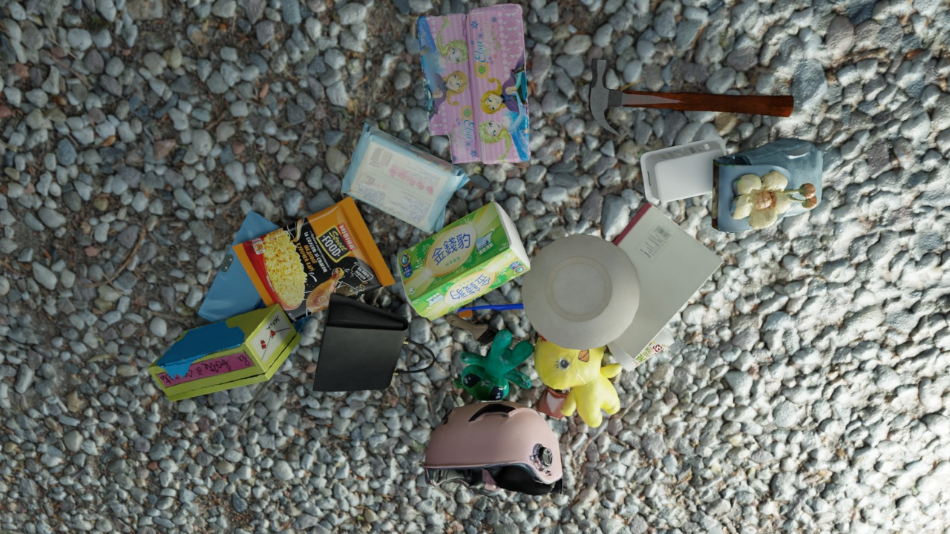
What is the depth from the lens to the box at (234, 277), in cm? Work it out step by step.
Edges: (250, 211), (300, 331)
Actual size across the view: about 22.4 cm
Size in the image = sqrt((300 - 250)^2 + (331 - 211)^2) = 130 px
Focal length: about 680 px
Distance from the camera = focal length * actual size / size in the image = 680 * 22.4 / 130 = 117.2 cm
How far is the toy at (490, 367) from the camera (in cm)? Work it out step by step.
Edges: (453, 381), (531, 381)
Actual size across the view: about 13.3 cm
Size in the image = 531 - 453 = 78 px
Distance from the camera = focal length * actual size / size in the image = 680 * 13.3 / 78 = 115.9 cm
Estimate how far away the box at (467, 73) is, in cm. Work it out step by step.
Edges: (474, 9), (473, 162)
Actual size across the view: about 23.3 cm
Size in the image = sqrt((474 - 473)^2 + (162 - 9)^2) = 153 px
Distance from the camera = focal length * actual size / size in the image = 680 * 23.3 / 153 = 103.6 cm
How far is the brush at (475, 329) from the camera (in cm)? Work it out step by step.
Edges: (446, 315), (492, 340)
Actual size across the view: about 9.0 cm
Size in the image = sqrt((492 - 446)^2 + (340 - 315)^2) = 52 px
Distance from the camera = focal length * actual size / size in the image = 680 * 9.0 / 52 = 117.7 cm
